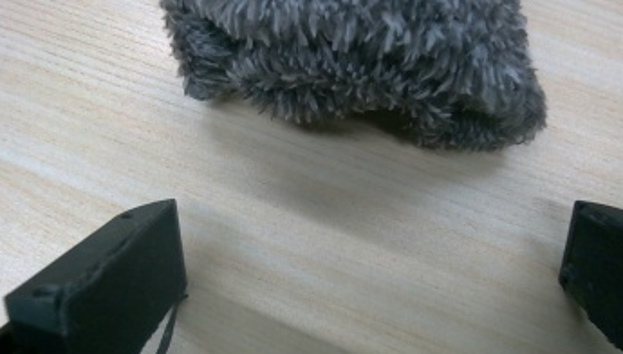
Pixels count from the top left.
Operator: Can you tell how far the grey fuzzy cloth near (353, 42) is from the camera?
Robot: Approximately 6.8 centimeters.
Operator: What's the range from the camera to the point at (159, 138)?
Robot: 11.2 centimeters from the camera.
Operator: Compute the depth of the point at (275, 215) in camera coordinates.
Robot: Its depth is about 10.2 centimeters.
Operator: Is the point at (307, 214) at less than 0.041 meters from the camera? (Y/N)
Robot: N
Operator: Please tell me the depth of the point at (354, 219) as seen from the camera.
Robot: Approximately 10.0 centimeters.
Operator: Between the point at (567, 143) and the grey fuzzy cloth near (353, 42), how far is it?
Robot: roughly 7.4 centimeters
